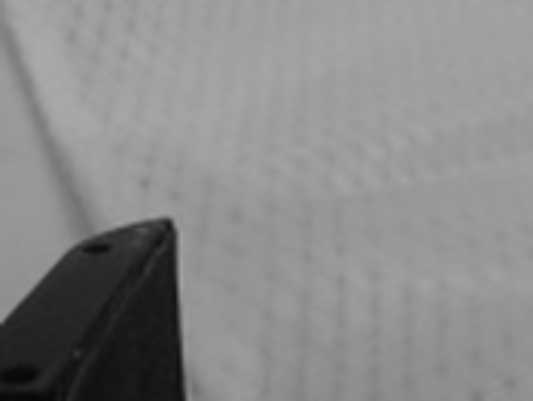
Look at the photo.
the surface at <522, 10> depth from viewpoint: 25 cm.
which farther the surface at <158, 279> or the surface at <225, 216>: The surface at <225, 216>.
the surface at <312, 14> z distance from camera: 24 cm.
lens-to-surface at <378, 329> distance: 17 cm.
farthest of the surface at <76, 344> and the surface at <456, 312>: The surface at <456, 312>.
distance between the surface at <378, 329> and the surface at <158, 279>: 8 cm.
